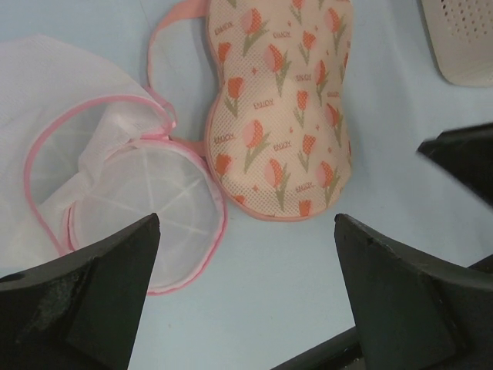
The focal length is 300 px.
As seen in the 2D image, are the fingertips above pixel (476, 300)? Yes
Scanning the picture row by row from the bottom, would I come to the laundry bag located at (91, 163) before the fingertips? No
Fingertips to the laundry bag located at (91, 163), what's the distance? 183 mm
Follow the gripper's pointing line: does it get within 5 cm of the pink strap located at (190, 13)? No
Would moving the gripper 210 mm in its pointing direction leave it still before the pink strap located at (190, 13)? Yes
